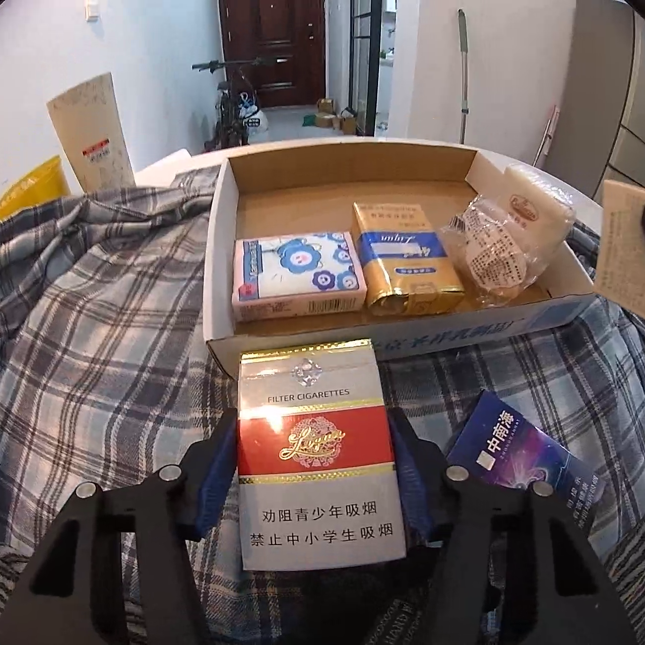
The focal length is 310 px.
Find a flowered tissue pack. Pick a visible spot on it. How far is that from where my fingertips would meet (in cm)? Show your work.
Where the fingertips would meet: pixel (312, 414), depth: about 13.1 cm
Flowered tissue pack: pixel (295, 276), depth: about 15.9 cm
Ahead = object depth - fingertip depth = 15.9 - 13.1 = 2.8 cm
Right of the fingertips: about -0.9 cm
Down from the fingertips: about -6.6 cm
Total distance = sqrt(ahead^2 + right^2 + down^2) = sqrt(2.8^2 + (-0.9)^2 + (-6.6)^2) = 7.2 cm
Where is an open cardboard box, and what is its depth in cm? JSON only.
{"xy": [219, 238], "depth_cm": 16.3}
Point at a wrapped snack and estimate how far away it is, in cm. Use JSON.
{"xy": [486, 253], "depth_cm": 15.0}
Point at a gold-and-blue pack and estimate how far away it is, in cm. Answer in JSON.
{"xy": [406, 261], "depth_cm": 16.9}
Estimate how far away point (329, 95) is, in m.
2.795
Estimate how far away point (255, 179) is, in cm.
23.3
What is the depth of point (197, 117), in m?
1.803
